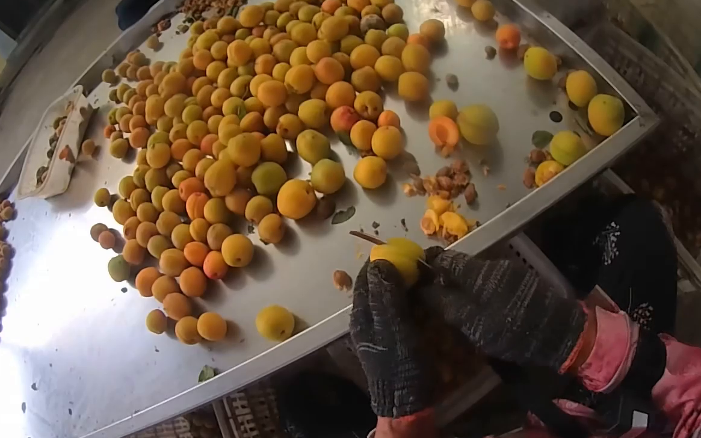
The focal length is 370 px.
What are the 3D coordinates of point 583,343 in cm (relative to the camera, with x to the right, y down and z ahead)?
(16.9, 8.8, 21.7)

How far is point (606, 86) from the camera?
391 mm

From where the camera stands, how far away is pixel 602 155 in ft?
1.170

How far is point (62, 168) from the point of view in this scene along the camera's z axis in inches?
27.90

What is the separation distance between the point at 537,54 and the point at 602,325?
14.94 inches

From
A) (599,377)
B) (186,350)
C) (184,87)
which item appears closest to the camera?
(599,377)

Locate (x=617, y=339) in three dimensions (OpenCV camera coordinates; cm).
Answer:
(20.0, 8.9, 21.2)

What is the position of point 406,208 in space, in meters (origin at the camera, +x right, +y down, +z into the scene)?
(0.073, -0.014, 0.483)

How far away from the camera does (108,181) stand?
681 millimetres

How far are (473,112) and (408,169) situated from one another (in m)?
0.114

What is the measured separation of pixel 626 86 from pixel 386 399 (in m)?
0.473

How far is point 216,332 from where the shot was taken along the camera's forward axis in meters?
0.466

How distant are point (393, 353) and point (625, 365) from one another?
0.599 ft

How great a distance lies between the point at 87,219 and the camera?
0.676 metres

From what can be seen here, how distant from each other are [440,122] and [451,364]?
0.404 m

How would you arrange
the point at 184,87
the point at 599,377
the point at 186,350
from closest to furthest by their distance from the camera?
1. the point at 599,377
2. the point at 186,350
3. the point at 184,87

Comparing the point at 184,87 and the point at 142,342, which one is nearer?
the point at 142,342

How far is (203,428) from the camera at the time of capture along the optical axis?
79.1 cm

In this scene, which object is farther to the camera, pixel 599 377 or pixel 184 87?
pixel 184 87

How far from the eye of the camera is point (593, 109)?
384 millimetres

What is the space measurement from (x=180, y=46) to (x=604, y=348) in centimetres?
96.3

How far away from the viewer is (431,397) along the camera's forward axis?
0.567 meters
